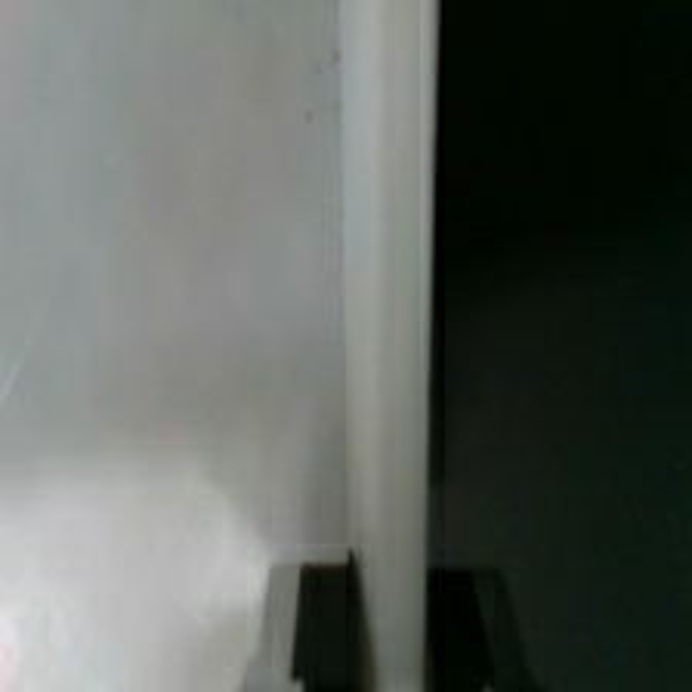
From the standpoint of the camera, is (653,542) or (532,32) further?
(653,542)

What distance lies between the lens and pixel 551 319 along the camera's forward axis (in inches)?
3.15

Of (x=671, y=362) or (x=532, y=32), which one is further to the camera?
(x=671, y=362)

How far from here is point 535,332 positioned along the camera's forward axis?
0.080 meters

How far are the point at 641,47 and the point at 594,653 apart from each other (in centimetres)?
7.4

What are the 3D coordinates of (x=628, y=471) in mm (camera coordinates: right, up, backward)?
(59, -16, -105)

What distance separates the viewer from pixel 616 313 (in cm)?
9.8

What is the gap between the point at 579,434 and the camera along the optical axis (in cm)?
8.5

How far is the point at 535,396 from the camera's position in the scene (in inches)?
3.23

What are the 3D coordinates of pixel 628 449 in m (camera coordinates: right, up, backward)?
(0.059, -0.013, -0.104)

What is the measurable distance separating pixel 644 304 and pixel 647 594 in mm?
42

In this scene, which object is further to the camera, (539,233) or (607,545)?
(607,545)

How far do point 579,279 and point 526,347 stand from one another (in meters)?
0.018

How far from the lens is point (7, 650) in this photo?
0.074 meters

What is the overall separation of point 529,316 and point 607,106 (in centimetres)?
3.0

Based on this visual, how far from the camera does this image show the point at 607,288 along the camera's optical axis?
0.097 metres

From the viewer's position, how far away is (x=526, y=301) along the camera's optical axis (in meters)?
0.078

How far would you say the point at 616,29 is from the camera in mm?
87

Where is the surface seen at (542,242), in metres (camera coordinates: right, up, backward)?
(0.031, 0.009, -0.080)
